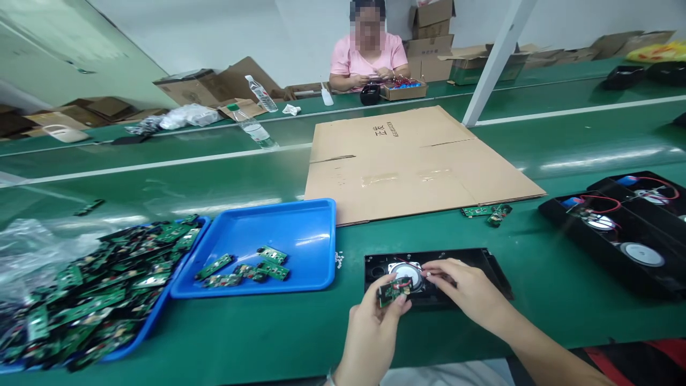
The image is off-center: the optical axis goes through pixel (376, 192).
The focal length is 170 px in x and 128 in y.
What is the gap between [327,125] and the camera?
78.4 cm

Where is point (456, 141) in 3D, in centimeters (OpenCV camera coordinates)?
(28.9, -24.4, 60.8)

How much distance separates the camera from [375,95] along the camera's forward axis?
945 millimetres

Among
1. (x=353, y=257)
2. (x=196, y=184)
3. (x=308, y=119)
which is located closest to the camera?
(x=353, y=257)

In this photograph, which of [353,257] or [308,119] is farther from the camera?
[308,119]

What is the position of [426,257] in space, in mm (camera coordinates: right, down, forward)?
(110, 191, 372)

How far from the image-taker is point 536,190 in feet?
1.42

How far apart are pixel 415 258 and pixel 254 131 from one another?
77.1 centimetres

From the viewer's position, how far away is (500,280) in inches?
10.28

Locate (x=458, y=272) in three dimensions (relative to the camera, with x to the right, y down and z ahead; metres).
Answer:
(0.108, 0.141, 0.223)

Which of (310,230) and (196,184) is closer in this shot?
(310,230)

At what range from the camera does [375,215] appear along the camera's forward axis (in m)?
0.42

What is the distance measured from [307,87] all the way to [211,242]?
235.9 centimetres

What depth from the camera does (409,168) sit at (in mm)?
538

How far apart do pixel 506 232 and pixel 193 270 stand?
720 millimetres

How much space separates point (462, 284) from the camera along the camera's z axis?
217 mm

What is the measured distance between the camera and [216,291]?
34.9 cm

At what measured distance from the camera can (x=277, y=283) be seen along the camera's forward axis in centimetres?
34.5

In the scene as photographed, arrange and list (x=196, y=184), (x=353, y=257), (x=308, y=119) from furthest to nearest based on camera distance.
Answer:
(x=308, y=119) → (x=196, y=184) → (x=353, y=257)

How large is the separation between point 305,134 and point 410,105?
836 mm

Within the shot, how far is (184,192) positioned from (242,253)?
18.08 inches

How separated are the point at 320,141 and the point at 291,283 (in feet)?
2.11
